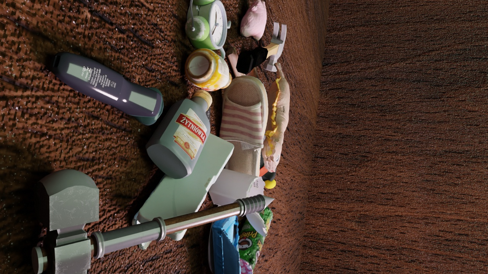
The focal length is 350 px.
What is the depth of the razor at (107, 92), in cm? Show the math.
Edges: (53, 58), (161, 112)
Actual size across the view ≈ 12.9 cm
Size in the image = √((161 - 53)² + (112 - 58)²) = 121 px
Depth = focal length · actual size / size in the image = 350 · 12.9 / 121 = 37.3 cm
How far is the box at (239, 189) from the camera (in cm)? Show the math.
Edges: (208, 192), (266, 230)
Actual size across the view ≈ 13.8 cm
Size in the image = √((266 - 208)² + (230 - 192)²) = 69 px
Depth = focal length · actual size / size in the image = 350 · 13.8 / 69 = 70.0 cm
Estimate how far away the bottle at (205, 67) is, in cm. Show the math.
Edges: (184, 69), (229, 70)
Actual size across the view ≈ 7.6 cm
Size in the image = √((229 - 184)² + (70 - 69)²) = 45 px
Depth = focal length · actual size / size in the image = 350 · 7.6 / 45 = 59.1 cm
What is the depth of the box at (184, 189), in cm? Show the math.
Edges: (210, 133), (144, 222)
Actual size across the view ≈ 17.1 cm
Size in the image = √((210 - 144)² + (222 - 133)²) = 111 px
Depth = focal length · actual size / size in the image = 350 · 17.1 / 111 = 53.9 cm
